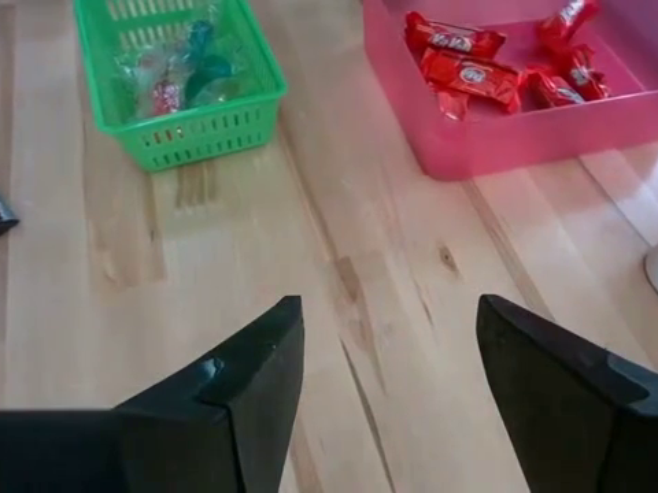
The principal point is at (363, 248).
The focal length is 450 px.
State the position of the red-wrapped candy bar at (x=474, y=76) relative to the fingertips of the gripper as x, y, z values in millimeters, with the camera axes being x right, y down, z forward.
[82, -154, 251]
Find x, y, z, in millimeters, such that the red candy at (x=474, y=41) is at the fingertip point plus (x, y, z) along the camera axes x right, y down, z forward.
[85, -188, 264]
